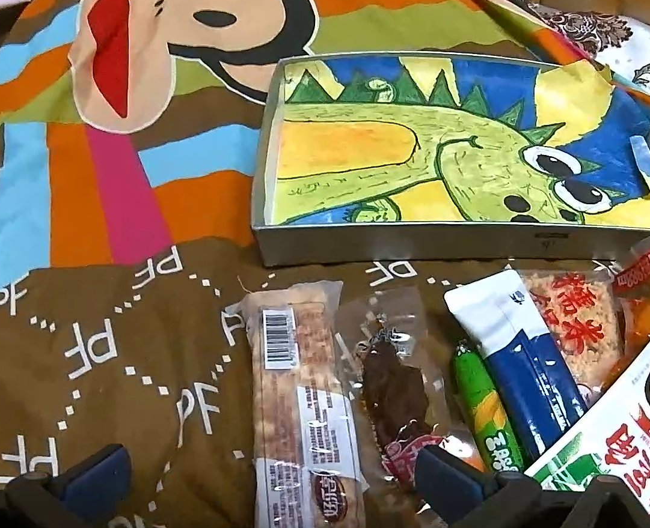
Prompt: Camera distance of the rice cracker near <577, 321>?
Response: It's about 21.2 centimetres away.

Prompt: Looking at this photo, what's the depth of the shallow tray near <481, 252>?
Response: It's about 26.5 centimetres away.

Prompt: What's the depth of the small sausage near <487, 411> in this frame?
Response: Approximately 18.3 centimetres.

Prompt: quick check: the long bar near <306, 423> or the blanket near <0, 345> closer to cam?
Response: The long bar sits closer.

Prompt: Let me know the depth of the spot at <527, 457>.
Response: The spot at <527, 457> sits about 16.6 centimetres away.

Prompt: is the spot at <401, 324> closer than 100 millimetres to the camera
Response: no

